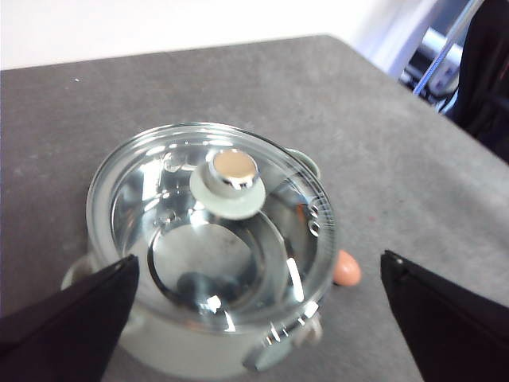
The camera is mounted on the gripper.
### I need the width of the lid.
About 0.235m

### For this image, determine the depth of the lid.
About 0.463m

### the depth at the egg?
About 0.479m

### I want to know how far the egg at (347, 270) is from the lid at (215, 258).
About 0.175m

